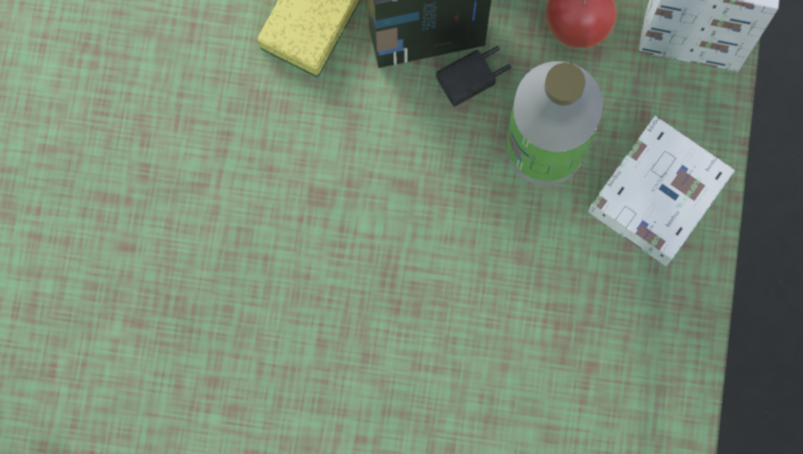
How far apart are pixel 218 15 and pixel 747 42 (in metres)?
0.454

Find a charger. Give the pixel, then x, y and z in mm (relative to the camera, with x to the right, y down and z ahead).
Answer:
[468, 76], at (57, -129, 1483)

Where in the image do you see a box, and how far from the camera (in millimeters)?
[660,190], 1447 millimeters

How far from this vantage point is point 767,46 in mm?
2489

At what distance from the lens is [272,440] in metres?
1.440

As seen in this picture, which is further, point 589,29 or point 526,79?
point 589,29

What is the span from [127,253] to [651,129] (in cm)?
45.4

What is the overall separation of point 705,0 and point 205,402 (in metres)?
0.523

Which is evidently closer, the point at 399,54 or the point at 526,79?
the point at 526,79

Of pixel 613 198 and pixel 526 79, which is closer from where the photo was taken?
pixel 526 79

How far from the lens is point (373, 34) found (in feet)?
4.784

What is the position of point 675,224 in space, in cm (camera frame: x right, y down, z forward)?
(22.7, -0.2, 144.1)

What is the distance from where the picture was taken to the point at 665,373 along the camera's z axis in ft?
4.758

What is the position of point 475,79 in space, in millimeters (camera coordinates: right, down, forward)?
(63, -125, 1482)

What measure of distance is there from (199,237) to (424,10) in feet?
0.914

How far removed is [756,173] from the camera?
8.040ft

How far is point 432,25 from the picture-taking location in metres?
1.421

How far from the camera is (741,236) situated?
7.979 ft

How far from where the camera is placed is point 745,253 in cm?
242.7
